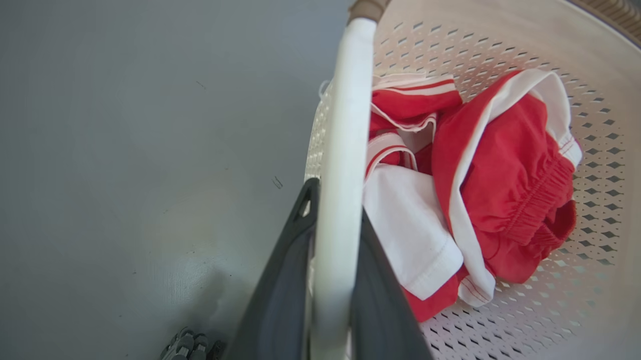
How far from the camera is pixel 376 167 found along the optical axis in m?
0.170

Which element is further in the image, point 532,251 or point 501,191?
point 532,251

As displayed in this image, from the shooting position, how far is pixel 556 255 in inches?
8.93

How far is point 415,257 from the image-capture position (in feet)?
0.538

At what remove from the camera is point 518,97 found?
154 millimetres

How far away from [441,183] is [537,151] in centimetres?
6.2

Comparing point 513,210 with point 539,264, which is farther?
point 539,264

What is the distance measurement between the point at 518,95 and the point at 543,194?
6.7cm

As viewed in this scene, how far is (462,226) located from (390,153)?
0.070 m

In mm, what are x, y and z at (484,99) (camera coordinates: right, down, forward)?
(108, -47, 157)

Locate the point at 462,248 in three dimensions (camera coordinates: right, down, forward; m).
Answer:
(0.101, 0.055, 0.169)

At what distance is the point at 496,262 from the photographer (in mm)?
198

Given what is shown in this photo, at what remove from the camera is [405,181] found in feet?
0.555

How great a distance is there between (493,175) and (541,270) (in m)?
0.158

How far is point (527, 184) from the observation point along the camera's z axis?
15.7cm

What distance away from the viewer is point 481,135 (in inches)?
6.09

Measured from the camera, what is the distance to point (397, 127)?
0.637ft

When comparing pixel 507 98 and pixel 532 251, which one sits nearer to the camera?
pixel 507 98

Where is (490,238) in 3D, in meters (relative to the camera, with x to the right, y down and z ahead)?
(0.133, 0.053, 0.186)

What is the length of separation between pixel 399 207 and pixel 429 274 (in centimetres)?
4.9

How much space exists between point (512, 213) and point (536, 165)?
0.115 feet
